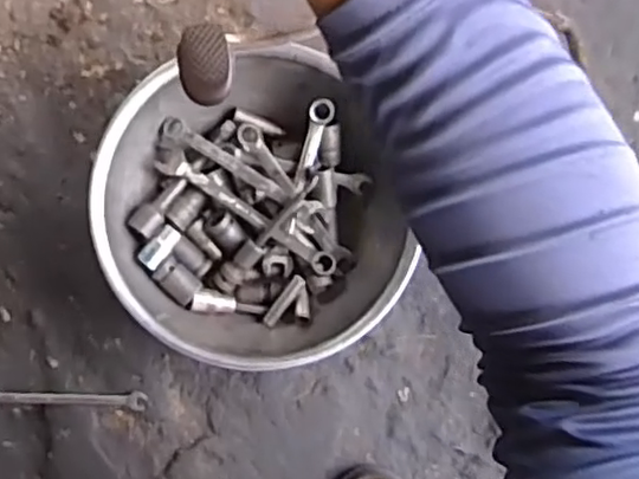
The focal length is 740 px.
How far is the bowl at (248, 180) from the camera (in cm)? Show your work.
Endpoints: (91, 239), (417, 242)
True size ≈ 28.2 cm
Apparent size = √((417 - 91)² + (242 - 239)²) = 326 px
Depth = focal length × true size / apparent size = 740 × 28.2 / 326 = 64.0 cm
